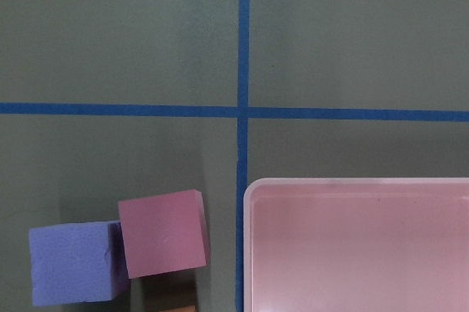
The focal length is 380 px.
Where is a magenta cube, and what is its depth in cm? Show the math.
Pixel: (163, 226)
Opposite edges: (159, 195), (170, 271)
Size in pixels = sqrt((170 - 159)^2 + (271 - 195)^2) = 77 px
Real size: about 5.8 cm
Distance = focal length * real size / size in pixels = 380 * 5.8 / 77 = 28.6 cm
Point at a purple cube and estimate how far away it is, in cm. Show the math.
Pixel: (78, 258)
Opposite edges: (75, 223), (81, 301)
Size in pixels = sqrt((81 - 75)^2 + (301 - 223)^2) = 78 px
Real size: about 5.9 cm
Distance = focal length * real size / size in pixels = 380 * 5.9 / 78 = 28.7 cm
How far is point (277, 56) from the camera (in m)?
0.356
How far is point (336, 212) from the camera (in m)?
0.355
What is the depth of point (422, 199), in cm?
35.9
